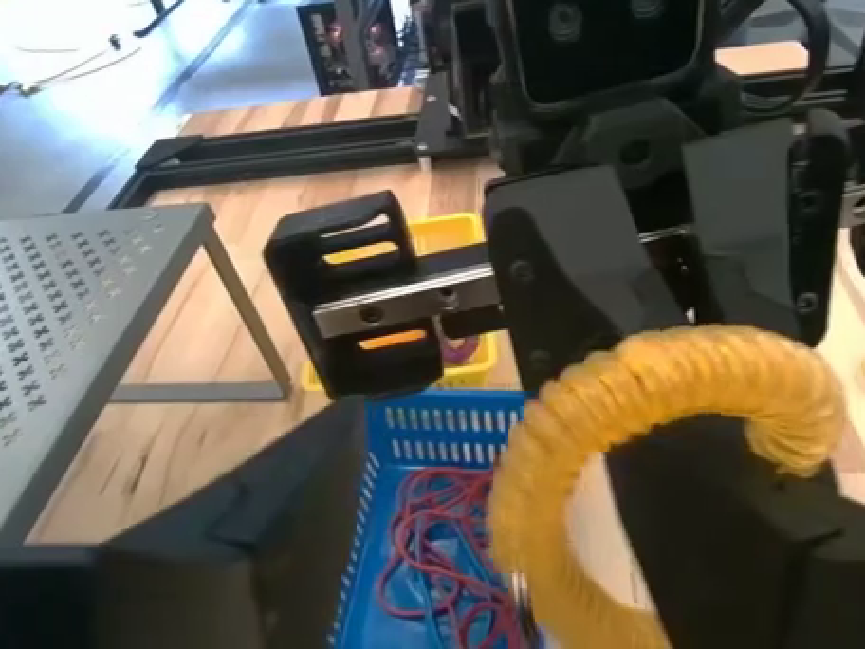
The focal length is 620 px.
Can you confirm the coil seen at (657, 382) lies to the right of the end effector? yes
